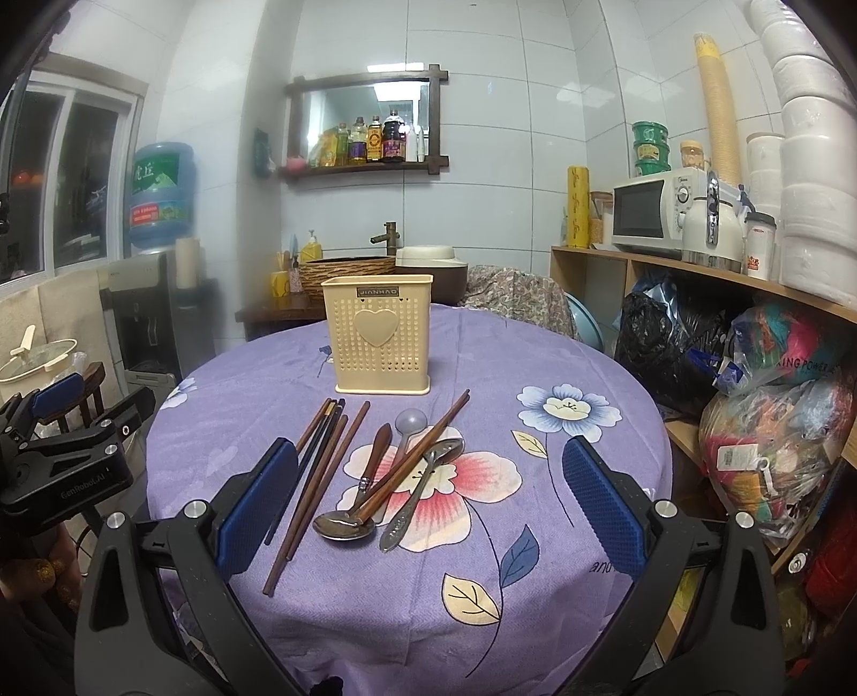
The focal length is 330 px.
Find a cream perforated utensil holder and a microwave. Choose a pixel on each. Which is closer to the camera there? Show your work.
Cream perforated utensil holder: pixel (382, 335), depth ~ 42.0 cm
Microwave: pixel (651, 214), depth ~ 79.8 cm
Comparison: 42.0 < 79.8
Answer: cream perforated utensil holder
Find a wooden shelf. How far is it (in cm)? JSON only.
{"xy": [697, 267], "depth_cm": 54.1}
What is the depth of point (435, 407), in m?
0.414
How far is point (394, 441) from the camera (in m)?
0.342
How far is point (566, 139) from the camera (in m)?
1.273
